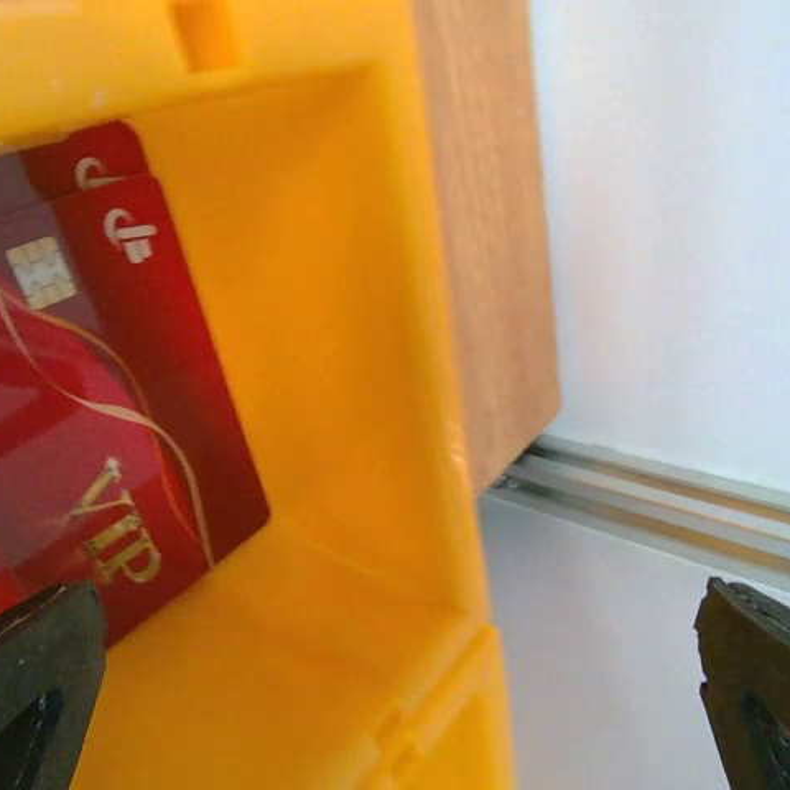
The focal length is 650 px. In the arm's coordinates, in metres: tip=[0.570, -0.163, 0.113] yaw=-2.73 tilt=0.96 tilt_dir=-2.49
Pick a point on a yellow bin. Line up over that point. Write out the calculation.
Yellow bin: at (349, 492)
Spot straight below the gripper: (145, 508)
Gap right in the image ≈ 0.024 m
Gap up in the image ≈ 0.004 m
Image right, in the arm's axes = (cos(yaw), sin(yaw)) = (cos(-2.73), sin(-2.73)) = (-0.916, -0.400)
Image up, in the arm's axes = (-sin(yaw), cos(yaw)) = (0.400, -0.916)
Move = gap right × image right + gap up × image up = 0.024 × (-0.916, -0.400) + 0.004 × (0.400, -0.916) = (-0.020, -0.013) m
Goal = tip + move = (0.570, -0.163) + (-0.020, -0.013) = (0.550, -0.176) m
Distance to move = √((-0.020)² + (-0.013)²) = 0.024 m
Already lined up (within 0.02 m)? 0.024 ≥ 0.02, so no
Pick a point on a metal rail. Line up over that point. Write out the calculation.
Metal rail: at (695, 511)
Spot straight below the gripper: (145, 508)
Gap right in the image ≈ 0.225 m
Gap up in the image ≈ -0.069 m
Image right, in the arm's axes = (cos(yaw), sin(yaw)) = (cos(-2.73), sin(-2.73)) = (-0.916, -0.400)
Image up, in the arm's axes = (-sin(yaw), cos(yaw)) = (0.400, -0.916)
Move = gap right × image right + gap up × image up = 0.225 × (-0.916, -0.400) + (-0.069) × (0.400, -0.916) = (-0.234, -0.027) m
Goal = tip + move = (0.570, -0.163) + (-0.234, -0.027) = (0.336, -0.190) m
Distance to move = √((-0.234)² + (-0.027)²) = 0.236 m
Already lined up (within 0.02 m)? 0.236 ≥ 0.02, so no
